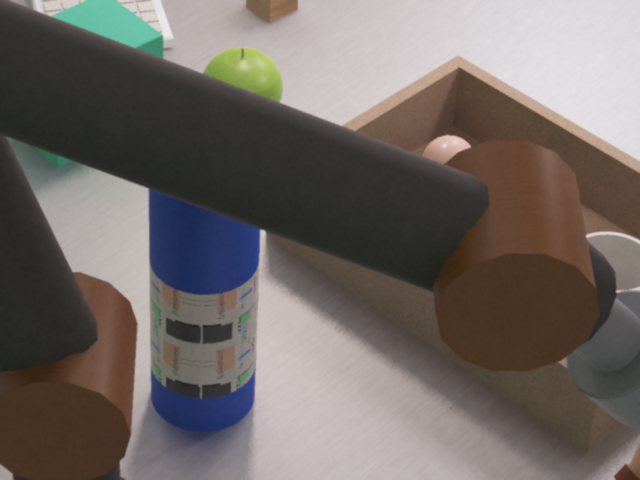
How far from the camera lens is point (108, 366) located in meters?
1.459

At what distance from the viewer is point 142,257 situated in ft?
6.230

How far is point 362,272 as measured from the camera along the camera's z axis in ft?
6.071

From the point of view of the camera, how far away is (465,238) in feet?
4.332

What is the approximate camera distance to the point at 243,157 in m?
1.296

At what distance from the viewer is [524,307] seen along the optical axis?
132.3 centimetres

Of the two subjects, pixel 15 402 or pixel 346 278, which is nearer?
pixel 15 402

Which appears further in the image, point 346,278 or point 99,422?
point 346,278

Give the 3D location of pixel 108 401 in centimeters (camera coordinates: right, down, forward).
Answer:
(-14.5, 11.1, 143.8)

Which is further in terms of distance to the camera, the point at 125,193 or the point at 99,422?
the point at 125,193

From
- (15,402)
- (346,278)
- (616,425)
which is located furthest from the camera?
(346,278)

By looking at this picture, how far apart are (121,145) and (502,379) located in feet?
1.930

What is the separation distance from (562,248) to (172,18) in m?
0.956

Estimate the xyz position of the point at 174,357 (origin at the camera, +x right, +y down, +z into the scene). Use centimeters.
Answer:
(-11.8, 9.5, 169.0)

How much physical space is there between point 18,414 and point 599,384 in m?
0.403

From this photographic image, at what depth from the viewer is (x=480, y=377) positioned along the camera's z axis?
179.8 cm

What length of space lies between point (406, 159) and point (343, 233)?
64 mm

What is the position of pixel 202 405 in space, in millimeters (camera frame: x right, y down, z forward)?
(-96, 136, 1718)

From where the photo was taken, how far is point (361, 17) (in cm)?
219.9

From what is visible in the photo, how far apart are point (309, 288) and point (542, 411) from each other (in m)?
0.251

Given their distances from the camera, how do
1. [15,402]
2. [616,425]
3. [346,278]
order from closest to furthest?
[15,402], [616,425], [346,278]

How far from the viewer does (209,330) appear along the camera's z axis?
5.454 feet

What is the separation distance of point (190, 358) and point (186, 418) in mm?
70
